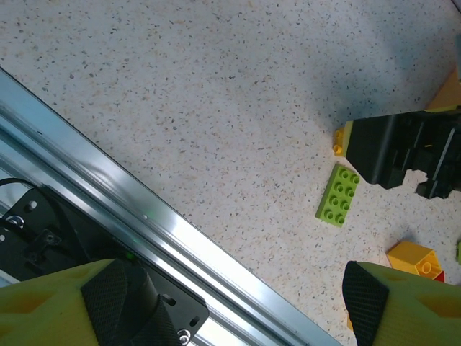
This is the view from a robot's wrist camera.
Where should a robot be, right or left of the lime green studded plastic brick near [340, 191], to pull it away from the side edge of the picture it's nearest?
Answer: left
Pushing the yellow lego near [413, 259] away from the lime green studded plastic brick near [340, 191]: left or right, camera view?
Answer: right
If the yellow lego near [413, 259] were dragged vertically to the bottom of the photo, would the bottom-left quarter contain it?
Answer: no
